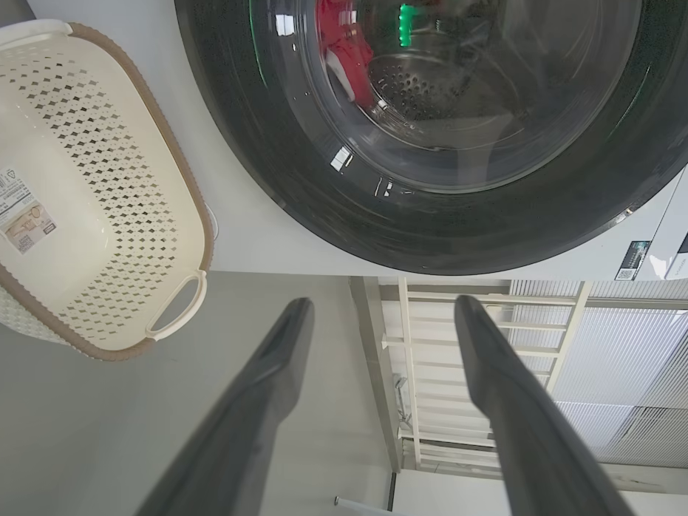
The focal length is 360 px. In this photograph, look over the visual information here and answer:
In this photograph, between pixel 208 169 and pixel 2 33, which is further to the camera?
pixel 208 169

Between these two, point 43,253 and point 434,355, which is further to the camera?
point 434,355

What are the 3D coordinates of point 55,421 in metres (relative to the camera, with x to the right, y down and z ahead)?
(-0.351, 0.199, 0.453)

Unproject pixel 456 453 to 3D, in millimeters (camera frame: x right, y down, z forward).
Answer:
(871, 1527, 2634)

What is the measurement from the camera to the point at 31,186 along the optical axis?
43.6 cm

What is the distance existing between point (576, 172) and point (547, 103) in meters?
0.078

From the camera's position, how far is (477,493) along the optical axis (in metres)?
2.617

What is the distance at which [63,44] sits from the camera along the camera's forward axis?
35.4cm

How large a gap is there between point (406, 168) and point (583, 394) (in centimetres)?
224.1

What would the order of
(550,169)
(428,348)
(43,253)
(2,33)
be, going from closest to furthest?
1. (2,33)
2. (550,169)
3. (43,253)
4. (428,348)

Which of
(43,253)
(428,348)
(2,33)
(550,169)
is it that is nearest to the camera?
(2,33)

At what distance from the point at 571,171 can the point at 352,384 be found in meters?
1.587

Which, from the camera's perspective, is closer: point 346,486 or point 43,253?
point 43,253

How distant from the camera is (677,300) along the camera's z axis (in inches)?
55.72

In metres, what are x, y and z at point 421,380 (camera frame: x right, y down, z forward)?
(0.496, 0.785, 2.217)

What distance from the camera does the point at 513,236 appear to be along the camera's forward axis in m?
0.389

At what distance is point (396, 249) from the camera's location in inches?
16.96

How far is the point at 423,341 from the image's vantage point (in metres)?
2.026

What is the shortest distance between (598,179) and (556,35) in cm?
14.8

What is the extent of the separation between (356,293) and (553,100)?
4.712 ft

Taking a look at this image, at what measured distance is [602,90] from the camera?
12.22 inches

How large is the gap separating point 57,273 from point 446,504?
3.033 meters

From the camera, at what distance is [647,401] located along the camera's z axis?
6.126 ft
